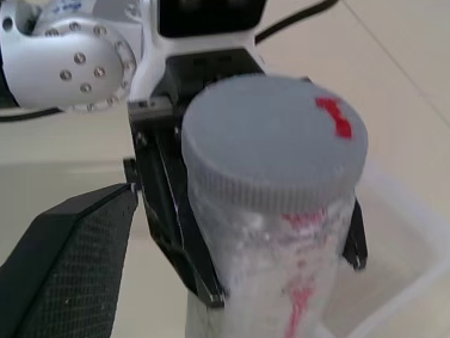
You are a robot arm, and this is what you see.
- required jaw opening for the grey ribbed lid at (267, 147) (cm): 4.4
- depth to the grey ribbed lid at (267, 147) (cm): 11.1
